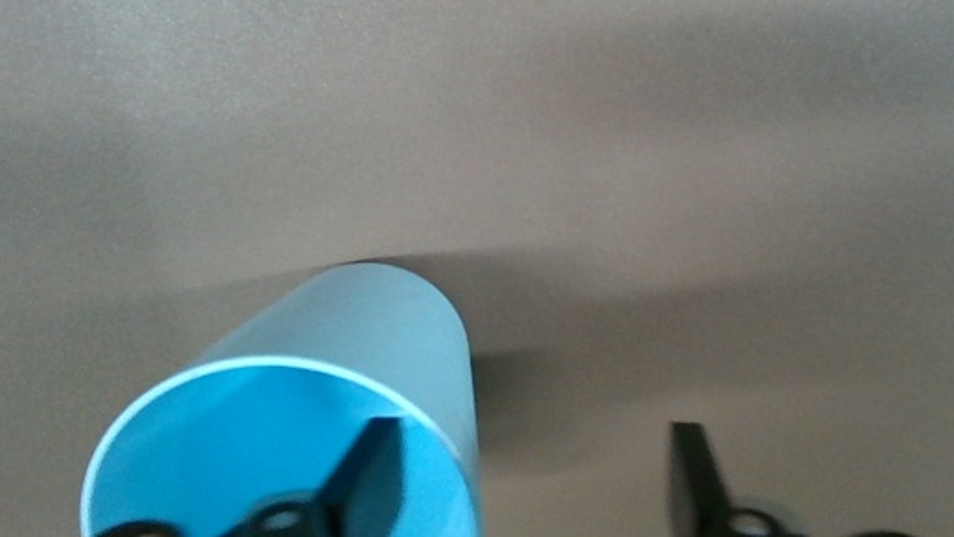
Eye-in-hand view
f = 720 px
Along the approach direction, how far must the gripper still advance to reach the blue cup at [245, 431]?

0.021 m

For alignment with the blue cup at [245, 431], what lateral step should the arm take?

0.077 m left

